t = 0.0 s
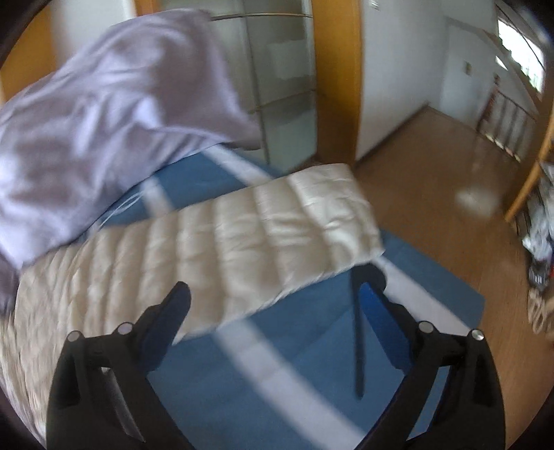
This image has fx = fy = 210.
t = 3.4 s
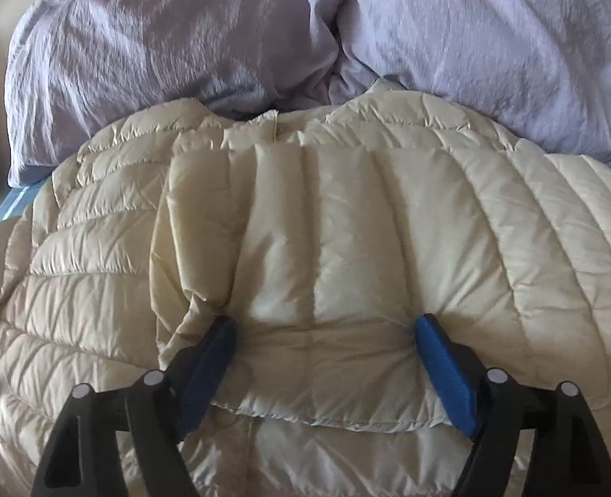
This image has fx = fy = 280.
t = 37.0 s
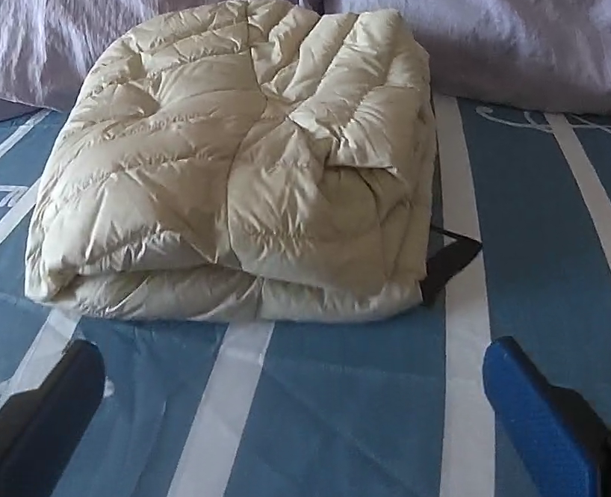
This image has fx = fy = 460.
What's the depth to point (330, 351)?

26.1 centimetres

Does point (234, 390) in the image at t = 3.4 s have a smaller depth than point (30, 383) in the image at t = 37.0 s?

yes

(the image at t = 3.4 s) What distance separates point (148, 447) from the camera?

4.6 centimetres

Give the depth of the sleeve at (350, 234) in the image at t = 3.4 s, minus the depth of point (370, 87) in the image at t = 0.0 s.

-81.3 centimetres

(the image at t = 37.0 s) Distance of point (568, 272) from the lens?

28.8 centimetres

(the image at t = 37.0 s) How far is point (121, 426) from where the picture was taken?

22.7 centimetres

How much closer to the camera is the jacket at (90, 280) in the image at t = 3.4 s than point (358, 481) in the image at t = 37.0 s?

8.1 centimetres

